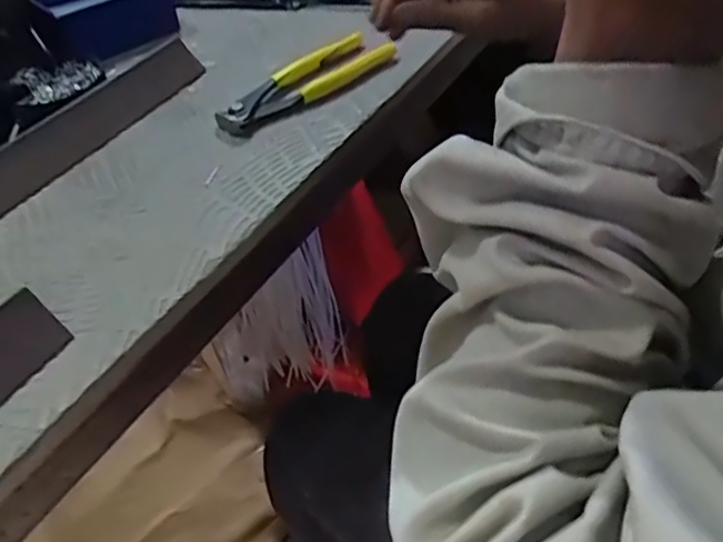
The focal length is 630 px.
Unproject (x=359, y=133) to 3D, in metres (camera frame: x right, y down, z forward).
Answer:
(-0.002, -0.101, 0.465)

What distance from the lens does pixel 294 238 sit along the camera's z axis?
0.444m

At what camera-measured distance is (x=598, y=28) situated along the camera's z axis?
0.575ft

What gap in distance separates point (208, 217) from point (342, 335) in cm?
58.3

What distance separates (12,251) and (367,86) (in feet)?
0.917

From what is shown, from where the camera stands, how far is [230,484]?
101.8 cm

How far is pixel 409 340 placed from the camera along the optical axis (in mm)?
644

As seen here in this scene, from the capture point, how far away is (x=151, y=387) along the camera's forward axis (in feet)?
1.207

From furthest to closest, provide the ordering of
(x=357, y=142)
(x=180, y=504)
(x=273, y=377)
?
1. (x=273, y=377)
2. (x=180, y=504)
3. (x=357, y=142)

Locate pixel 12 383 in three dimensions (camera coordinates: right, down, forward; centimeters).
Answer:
(-17.1, 5.5, 31.1)

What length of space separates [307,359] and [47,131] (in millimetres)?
599

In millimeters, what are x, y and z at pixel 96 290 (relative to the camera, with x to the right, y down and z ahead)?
(-150, 11, 359)

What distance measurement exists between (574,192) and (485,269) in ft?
0.127

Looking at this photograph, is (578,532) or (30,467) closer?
(578,532)

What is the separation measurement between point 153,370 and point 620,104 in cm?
28.2

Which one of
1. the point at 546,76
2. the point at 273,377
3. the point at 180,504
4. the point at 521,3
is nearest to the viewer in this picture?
the point at 546,76

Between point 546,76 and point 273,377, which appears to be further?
point 273,377

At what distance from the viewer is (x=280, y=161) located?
0.436m

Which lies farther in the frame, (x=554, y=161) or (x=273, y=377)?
(x=273, y=377)

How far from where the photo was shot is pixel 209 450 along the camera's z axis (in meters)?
1.049

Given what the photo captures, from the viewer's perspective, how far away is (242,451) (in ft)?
3.479

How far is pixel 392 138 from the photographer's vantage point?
21.14 inches

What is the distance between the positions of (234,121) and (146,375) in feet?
0.638
